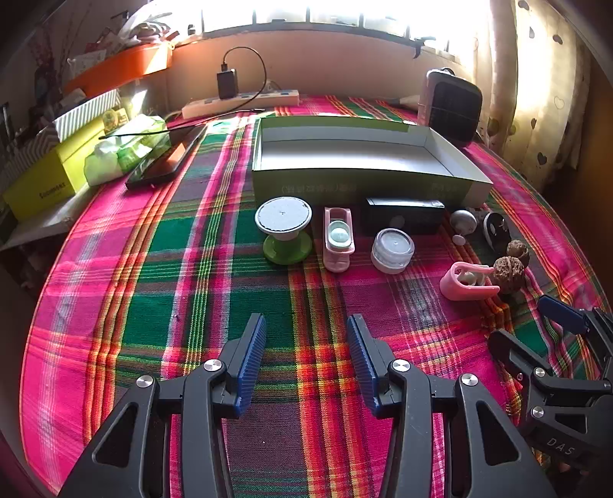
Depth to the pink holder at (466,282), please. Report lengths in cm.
About 13.2 centimeters
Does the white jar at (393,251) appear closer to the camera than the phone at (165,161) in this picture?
Yes
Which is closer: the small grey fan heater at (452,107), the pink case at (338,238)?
The pink case
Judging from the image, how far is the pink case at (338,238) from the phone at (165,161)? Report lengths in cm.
About 24.5 centimeters
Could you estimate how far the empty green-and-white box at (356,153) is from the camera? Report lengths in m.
About 0.255 meters
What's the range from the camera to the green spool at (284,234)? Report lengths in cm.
About 13.1 centimeters
